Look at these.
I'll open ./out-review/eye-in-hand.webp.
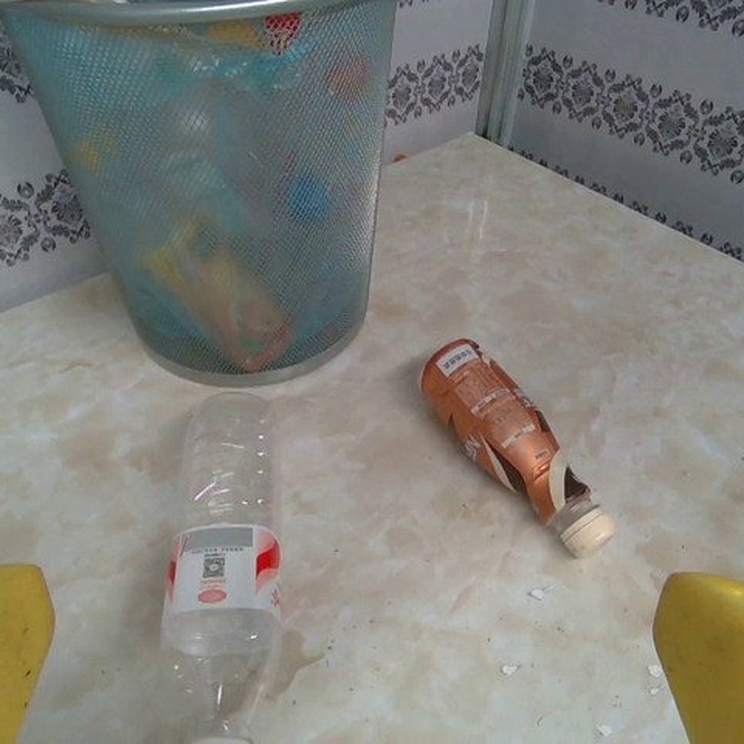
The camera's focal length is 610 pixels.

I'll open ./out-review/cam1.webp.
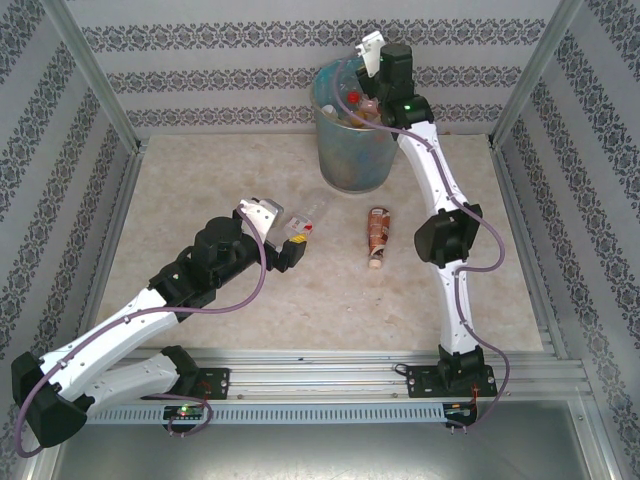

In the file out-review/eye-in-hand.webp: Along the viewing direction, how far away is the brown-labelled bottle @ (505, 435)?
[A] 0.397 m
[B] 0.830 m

A

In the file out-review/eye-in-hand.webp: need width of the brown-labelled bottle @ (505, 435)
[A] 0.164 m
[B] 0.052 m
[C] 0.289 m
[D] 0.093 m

B

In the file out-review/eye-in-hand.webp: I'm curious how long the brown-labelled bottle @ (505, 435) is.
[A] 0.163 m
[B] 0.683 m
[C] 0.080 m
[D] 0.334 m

A

